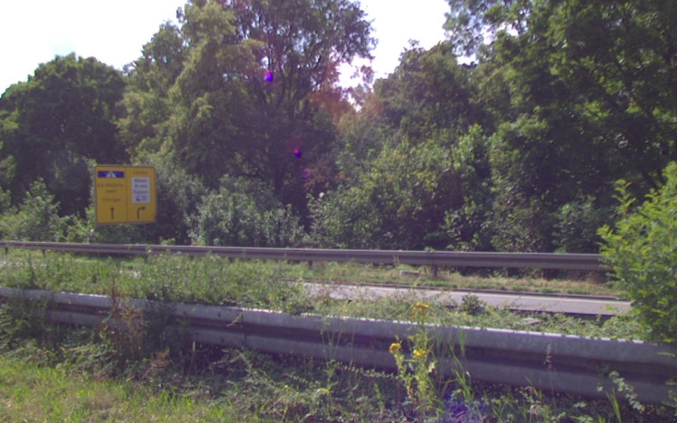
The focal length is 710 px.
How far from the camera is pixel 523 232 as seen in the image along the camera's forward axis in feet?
63.3

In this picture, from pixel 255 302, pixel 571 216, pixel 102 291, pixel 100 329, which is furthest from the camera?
pixel 571 216

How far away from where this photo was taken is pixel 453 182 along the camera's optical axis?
2161 cm

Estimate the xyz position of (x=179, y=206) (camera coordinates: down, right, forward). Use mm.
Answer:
(-229, -6796, 30140)

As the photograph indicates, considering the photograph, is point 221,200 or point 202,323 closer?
point 202,323

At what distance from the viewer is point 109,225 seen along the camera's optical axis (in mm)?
27487

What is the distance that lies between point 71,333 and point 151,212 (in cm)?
2283

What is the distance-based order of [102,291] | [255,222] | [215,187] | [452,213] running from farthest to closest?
[215,187], [255,222], [452,213], [102,291]

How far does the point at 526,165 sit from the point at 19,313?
13845 mm

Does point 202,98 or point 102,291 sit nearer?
point 102,291

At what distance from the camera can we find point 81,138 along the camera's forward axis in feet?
209

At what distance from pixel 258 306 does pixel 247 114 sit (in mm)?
33033

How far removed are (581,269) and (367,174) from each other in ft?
31.3

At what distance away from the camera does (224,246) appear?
85.1ft

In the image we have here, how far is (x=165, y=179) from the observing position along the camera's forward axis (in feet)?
99.5

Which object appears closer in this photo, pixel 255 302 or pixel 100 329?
pixel 255 302

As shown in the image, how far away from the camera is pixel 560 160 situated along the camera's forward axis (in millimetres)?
18083

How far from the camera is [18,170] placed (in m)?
66.1

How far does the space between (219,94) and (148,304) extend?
94.5 feet

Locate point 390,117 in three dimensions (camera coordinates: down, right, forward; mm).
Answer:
(-7068, 4002, 55161)

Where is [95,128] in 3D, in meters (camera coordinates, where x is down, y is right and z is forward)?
(-7.70, -23.14, 67.04)

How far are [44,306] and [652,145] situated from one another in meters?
13.7

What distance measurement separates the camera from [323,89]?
5044 centimetres
